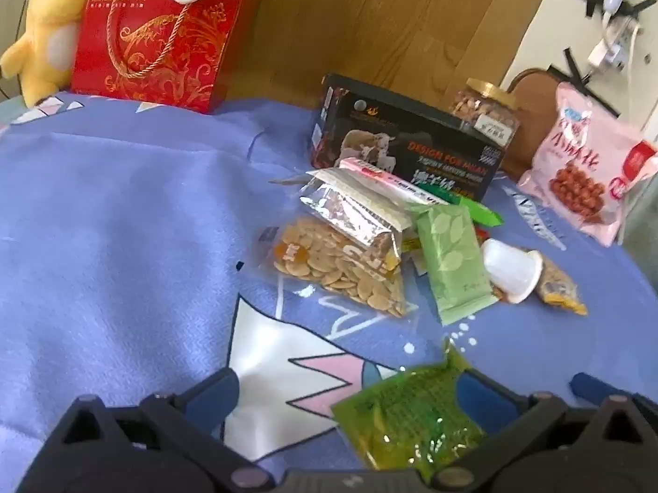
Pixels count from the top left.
Quick one: the green leaf-print snack packet at (459, 280) or the nut jar at (482, 105), which is farther out from the camera?
the nut jar
longest dimension the green leaf-print snack packet at (459, 280)
Give it in inches. A rough figure will do.
approximately 3 in
Estimate the camera's range to the pink snack bag at (591, 158). Give it in inches. A rough figure will do.
approximately 18 in
